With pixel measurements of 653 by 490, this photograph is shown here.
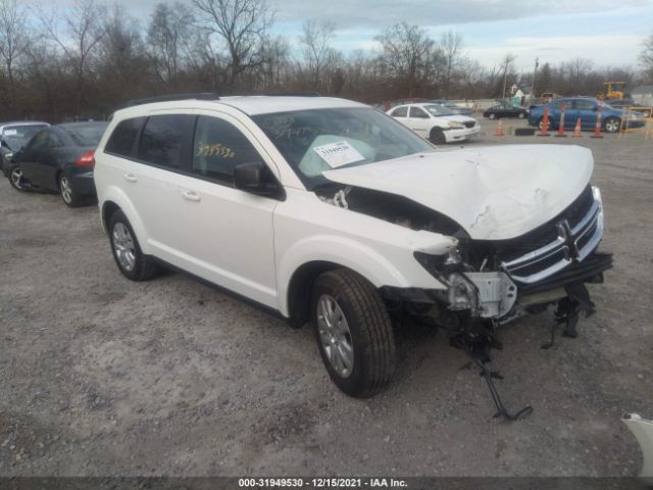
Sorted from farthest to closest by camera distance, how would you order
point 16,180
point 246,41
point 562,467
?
point 246,41
point 16,180
point 562,467

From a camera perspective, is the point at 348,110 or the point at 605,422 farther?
the point at 348,110

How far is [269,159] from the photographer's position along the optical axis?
327cm

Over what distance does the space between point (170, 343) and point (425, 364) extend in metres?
1.98

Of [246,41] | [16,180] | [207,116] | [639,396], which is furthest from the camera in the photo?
[246,41]

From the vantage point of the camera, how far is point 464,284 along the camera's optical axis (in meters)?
2.48

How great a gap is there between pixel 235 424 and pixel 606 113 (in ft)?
76.4

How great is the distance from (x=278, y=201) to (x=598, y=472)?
7.58 ft

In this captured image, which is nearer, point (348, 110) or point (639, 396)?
point (639, 396)

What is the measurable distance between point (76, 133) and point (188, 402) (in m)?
7.95

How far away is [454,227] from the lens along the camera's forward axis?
2.75 meters

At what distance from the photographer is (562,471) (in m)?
2.44

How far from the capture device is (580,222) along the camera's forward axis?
121 inches

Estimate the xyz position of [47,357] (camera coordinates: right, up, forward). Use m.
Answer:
(-2.13, -0.86, 3.72)

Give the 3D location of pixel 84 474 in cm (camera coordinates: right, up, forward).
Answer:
(-128, -121, 258)

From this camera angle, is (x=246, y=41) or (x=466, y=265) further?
(x=246, y=41)

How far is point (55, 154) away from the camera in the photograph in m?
9.09

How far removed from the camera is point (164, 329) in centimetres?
410

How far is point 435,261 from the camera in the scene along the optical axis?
8.23 feet

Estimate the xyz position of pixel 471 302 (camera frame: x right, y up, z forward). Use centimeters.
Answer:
(74, -29, 247)

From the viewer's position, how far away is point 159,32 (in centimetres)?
5275

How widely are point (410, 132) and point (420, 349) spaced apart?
2.00m

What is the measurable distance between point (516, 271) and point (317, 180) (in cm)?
136
